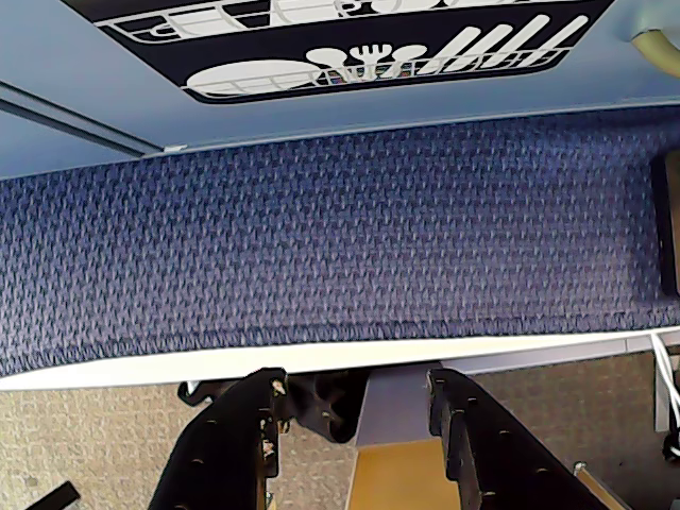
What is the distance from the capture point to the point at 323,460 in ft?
2.493

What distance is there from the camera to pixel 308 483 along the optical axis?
76.6 centimetres

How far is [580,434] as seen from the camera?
0.752m

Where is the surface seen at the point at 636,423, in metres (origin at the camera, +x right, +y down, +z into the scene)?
(0.302, 0.191, 0.749)

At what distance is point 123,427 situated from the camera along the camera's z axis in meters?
0.773

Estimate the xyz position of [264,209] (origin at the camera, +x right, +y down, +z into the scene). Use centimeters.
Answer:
(-3.0, -1.2, 21.1)

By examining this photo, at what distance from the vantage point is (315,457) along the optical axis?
759mm

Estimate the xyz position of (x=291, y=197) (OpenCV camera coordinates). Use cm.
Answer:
(-2.2, -1.6, 21.1)

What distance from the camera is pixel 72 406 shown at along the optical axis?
772 millimetres

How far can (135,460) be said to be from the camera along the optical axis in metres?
0.779

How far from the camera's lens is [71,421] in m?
0.774

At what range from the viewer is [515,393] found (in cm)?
74.6
